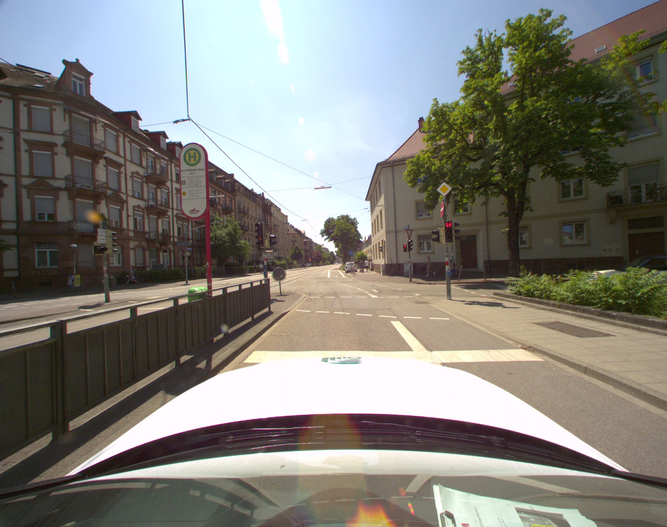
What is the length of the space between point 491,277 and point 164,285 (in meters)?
27.4

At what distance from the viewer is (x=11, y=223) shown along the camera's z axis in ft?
64.2

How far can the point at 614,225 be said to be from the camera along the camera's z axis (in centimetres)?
1560

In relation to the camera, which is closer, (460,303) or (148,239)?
(460,303)

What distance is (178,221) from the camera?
33494 mm

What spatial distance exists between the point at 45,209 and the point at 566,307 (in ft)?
109

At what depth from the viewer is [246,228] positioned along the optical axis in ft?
176

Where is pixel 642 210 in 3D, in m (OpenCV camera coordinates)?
(18.06, -3.00, 14.79)

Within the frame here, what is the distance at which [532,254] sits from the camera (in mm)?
18193

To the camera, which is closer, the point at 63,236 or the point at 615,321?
the point at 615,321

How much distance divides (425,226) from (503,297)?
1386 centimetres

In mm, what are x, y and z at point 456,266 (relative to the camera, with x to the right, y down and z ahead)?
(9915, 384, 20936)

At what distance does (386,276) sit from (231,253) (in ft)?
81.4

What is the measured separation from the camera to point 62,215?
68.1 ft

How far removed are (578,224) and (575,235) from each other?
881 millimetres

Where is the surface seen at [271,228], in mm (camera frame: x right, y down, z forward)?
(-20291, -10228, 76371)

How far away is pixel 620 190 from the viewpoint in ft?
50.1

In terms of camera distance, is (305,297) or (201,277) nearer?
(305,297)

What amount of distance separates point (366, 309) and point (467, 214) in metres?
16.4

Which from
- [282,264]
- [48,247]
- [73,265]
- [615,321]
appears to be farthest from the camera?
[282,264]

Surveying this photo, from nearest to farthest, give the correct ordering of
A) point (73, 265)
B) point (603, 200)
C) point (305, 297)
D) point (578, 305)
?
point (578, 305) → point (305, 297) → point (603, 200) → point (73, 265)

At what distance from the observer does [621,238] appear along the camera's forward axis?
1542 centimetres

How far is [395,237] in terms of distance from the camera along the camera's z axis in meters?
23.0
